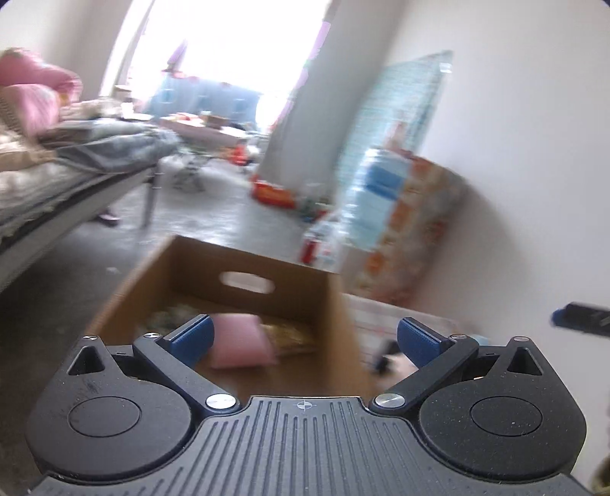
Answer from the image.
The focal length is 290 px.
the black-and-white soft toy @ x=397, y=363 observed depth	35cm
viewer distance to the checked cloth @ x=366, y=317	60cm
the point at x=487, y=313 depth	67cm
nearer to lens (the open cardboard box @ x=336, y=305 / the point at x=345, y=103)	The open cardboard box @ x=336, y=305
the pink pillow @ x=238, y=345 compared to the point at x=410, y=450, nearer	The point at x=410, y=450
depth to the point at x=103, y=48	176cm
distance from camera to the point at x=292, y=168	256cm
closer one (the point at x=326, y=239, the point at x=466, y=230)	The point at x=466, y=230
